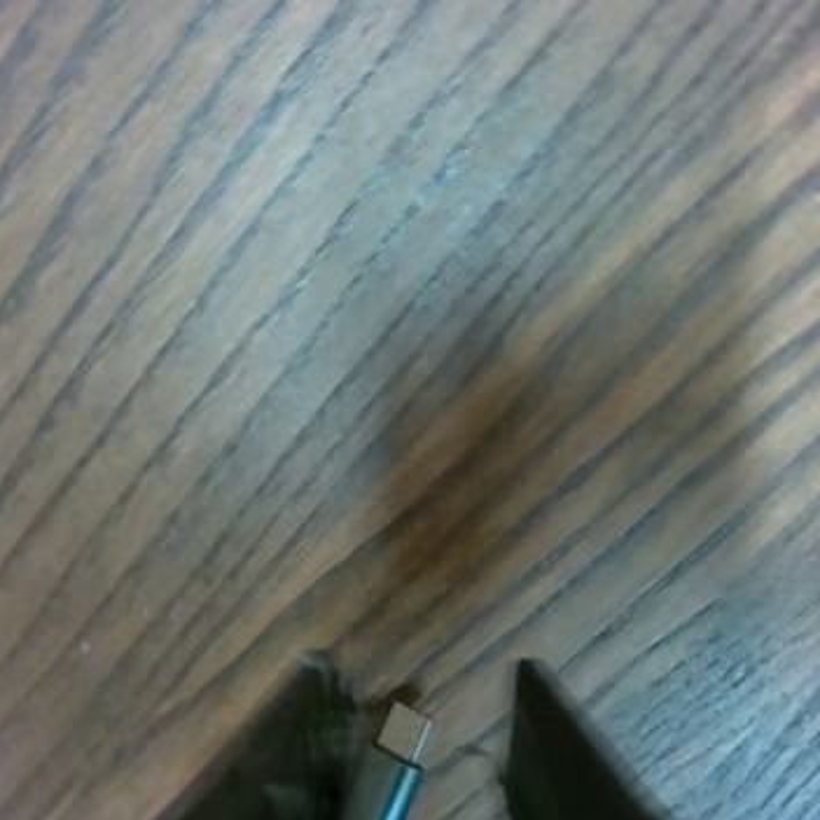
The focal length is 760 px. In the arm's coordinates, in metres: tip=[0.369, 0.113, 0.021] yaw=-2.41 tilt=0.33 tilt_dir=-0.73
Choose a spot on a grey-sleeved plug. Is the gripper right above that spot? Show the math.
Grey-sleeved plug: pixel (386, 781)
Going straight down, the gripper lands at: (445, 614)
Error right in the picture ≈ -0.010 m
Error up in the picture ≈ -0.027 m
Picture right, in the arm's axes = (cos(yaw), sin(yaw)) = (cos(-2.41), sin(-2.41)) = (-0.744, -0.668)
Picture up, in the arm's axes = (-sin(yaw), cos(yaw)) = (0.668, -0.744)
Move = error right * picture right + error up * picture up = -0.010 * (-0.744, -0.668) + (-0.027) * (0.668, -0.744) = (-0.011, 0.027) m
Target = tip + move = (0.369, 0.113) + (-0.011, 0.027) = (0.358, 0.140) m
Length of the move = sqrt((-0.011)^2 + 0.027^2) = 0.029 m
Lined up (within 0.02 m)? 0.029 >= 0.02, so no
